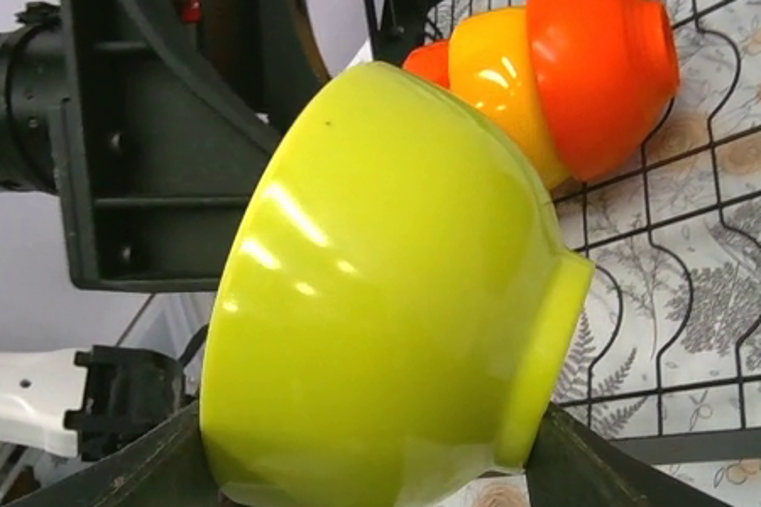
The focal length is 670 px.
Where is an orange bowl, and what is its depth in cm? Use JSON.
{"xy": [604, 53], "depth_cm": 31.5}
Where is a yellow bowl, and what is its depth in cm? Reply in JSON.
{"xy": [401, 298], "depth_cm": 11.5}
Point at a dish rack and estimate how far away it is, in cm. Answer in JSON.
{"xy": [746, 330], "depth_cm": 31.8}
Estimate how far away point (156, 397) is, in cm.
47.0
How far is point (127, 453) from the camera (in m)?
0.108
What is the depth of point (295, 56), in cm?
25.5
